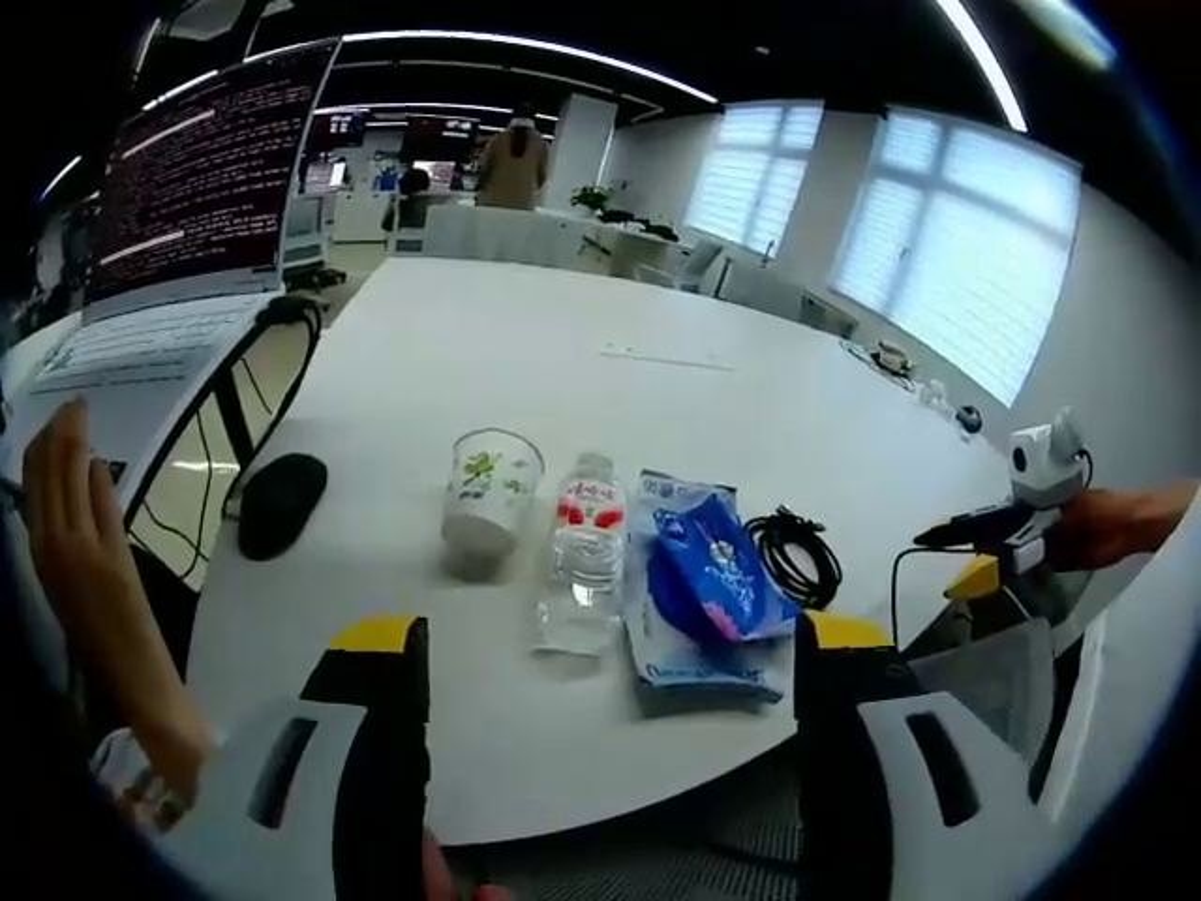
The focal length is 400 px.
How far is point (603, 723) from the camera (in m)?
0.19
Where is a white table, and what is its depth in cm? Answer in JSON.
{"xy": [563, 357], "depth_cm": 57.7}
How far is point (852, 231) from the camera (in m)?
2.26
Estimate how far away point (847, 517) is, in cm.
43.0
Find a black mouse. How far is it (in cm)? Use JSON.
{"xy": [282, 503], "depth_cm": 21.7}
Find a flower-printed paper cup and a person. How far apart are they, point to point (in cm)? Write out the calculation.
Flower-printed paper cup: at (492, 492), depth ≈ 24.9 cm
Person: at (511, 160), depth ≈ 210.7 cm
Difference in the image plane ≈ 205.6 cm
Depth difference = 210.7 - 24.9 = 185.8 cm
Total distance = sqrt(difference in the image plane^2 + depth difference^2) = sqrt(205.6^2 + 185.8^2) = 277.1 cm
